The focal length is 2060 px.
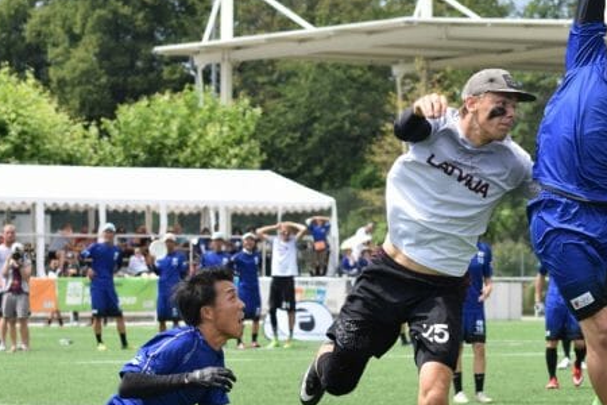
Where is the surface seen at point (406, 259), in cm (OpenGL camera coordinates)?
(48, -27, -953)

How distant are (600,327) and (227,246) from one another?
78.8ft

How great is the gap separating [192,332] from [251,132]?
57.4 m

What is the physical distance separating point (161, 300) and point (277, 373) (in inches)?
291

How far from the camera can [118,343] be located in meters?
35.1

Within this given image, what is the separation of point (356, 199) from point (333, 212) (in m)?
25.7

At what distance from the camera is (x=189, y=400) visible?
8.41 m

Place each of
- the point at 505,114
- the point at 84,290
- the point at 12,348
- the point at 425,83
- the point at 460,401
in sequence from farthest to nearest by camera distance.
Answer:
the point at 425,83 > the point at 84,290 > the point at 12,348 > the point at 460,401 > the point at 505,114

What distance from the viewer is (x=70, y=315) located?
44.6 meters

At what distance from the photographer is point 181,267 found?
33992 mm

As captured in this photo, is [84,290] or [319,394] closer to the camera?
[319,394]

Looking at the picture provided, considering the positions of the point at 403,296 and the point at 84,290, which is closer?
the point at 403,296

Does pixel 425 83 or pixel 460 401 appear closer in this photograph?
pixel 460 401

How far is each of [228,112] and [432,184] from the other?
55903mm

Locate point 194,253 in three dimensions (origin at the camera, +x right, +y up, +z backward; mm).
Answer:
(-2176, -1017, -41514)

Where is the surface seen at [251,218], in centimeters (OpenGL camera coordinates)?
(-173, -52, -6888)

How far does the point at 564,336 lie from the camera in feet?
74.2

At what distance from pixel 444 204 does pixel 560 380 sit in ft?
49.0

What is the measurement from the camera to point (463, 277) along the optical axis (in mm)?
9650

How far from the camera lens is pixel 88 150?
220 ft

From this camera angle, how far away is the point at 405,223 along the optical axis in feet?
31.2

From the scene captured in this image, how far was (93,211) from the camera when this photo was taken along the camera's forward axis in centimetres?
5312

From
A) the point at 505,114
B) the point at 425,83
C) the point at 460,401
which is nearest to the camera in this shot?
the point at 505,114
